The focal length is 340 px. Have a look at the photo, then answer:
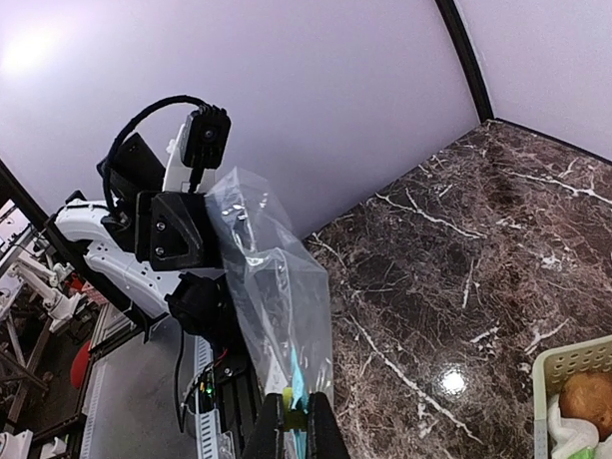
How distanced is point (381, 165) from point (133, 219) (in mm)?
555

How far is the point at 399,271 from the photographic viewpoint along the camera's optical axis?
1.741 feet

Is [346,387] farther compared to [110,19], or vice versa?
[110,19]

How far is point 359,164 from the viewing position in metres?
0.74

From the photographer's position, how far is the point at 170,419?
51.5cm

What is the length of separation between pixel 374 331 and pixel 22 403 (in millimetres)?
3594

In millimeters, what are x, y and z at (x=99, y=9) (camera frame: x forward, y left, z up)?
(469, 384, 417)

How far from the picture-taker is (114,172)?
313 millimetres

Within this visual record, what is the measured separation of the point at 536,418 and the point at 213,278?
50.6 centimetres

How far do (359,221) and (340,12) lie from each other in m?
0.43

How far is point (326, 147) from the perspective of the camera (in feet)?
2.32

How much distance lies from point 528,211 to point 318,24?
1.687ft

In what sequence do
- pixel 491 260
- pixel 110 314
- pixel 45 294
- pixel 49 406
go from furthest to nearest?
pixel 49 406 → pixel 45 294 → pixel 110 314 → pixel 491 260

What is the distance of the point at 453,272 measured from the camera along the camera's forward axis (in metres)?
0.47

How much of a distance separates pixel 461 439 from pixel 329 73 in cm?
65.4

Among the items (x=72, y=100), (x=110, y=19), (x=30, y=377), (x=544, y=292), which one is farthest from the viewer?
(x=30, y=377)

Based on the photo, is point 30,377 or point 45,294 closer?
point 45,294

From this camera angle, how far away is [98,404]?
0.65m

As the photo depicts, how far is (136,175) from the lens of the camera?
1.059ft

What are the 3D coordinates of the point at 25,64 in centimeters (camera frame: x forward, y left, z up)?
(46.3, 55.2, 33.2)

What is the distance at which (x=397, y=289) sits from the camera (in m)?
0.51

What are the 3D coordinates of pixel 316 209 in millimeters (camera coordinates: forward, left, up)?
(758, -24, 45)

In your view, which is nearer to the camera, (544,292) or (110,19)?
(544,292)
